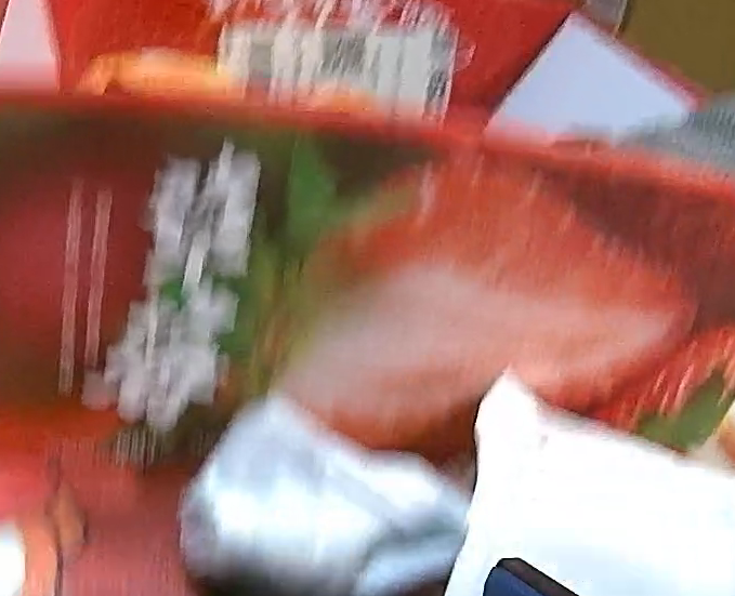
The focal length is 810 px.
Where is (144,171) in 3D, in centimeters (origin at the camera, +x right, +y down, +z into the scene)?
(-5.4, -3.2, 19.2)

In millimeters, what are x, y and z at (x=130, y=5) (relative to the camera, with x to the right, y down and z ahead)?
(-113, -148, 374)

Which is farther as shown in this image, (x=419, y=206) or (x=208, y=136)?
(x=419, y=206)

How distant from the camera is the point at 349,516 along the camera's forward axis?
22.6cm

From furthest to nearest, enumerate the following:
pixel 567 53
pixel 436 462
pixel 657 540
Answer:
pixel 567 53 → pixel 436 462 → pixel 657 540

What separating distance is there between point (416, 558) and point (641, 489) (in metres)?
0.084

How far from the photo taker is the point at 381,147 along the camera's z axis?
208 mm

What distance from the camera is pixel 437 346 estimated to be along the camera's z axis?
257mm

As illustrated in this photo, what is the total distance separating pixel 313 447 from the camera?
23.4 centimetres

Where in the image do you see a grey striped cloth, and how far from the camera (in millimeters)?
(732, 144), 285 millimeters

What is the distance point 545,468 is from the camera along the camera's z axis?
25.7 centimetres

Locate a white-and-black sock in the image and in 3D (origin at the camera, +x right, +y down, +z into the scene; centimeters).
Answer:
[310,511], at (-1.5, 5.9, 21.8)

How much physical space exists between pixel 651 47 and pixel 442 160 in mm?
641

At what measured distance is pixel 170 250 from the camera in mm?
208

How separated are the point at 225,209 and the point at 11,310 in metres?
0.065

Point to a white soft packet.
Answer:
(624, 511)

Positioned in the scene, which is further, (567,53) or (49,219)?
(567,53)

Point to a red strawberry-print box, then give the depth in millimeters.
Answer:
(385, 262), 230 millimeters

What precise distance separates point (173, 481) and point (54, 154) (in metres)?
0.119

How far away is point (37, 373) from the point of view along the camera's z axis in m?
0.220

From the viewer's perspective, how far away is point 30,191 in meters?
0.186
